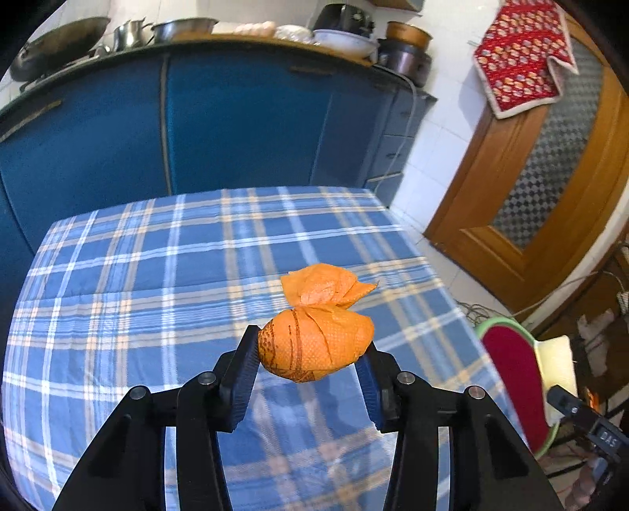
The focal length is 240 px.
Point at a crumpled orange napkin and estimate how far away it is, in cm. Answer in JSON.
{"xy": [317, 346], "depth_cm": 9.3}
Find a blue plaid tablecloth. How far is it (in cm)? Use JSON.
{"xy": [157, 275], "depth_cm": 21.4}
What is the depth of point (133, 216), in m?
0.264
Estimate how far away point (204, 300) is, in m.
0.207
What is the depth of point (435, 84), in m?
0.867
